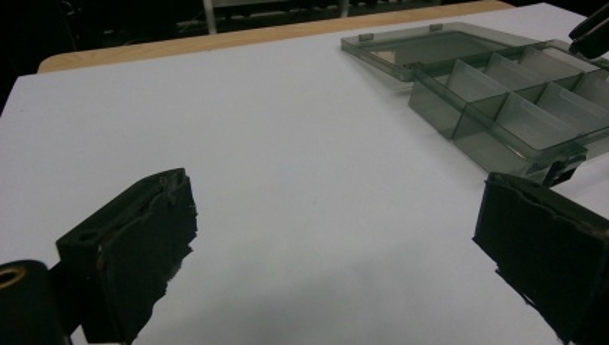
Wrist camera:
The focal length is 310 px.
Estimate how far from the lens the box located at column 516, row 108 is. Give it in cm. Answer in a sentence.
The box located at column 516, row 108 sits 26 cm from the camera.

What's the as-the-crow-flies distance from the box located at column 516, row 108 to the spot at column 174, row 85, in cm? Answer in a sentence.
Going straight from the box located at column 516, row 108 to the spot at column 174, row 85 covers 32 cm.

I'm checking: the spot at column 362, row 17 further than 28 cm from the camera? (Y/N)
Y.

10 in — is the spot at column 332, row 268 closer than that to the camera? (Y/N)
Y.

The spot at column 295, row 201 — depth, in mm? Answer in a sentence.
The spot at column 295, row 201 appears at a camera distance of 224 mm.

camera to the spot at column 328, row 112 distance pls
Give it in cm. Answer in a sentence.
The camera sees the spot at column 328, row 112 at a depth of 30 cm.

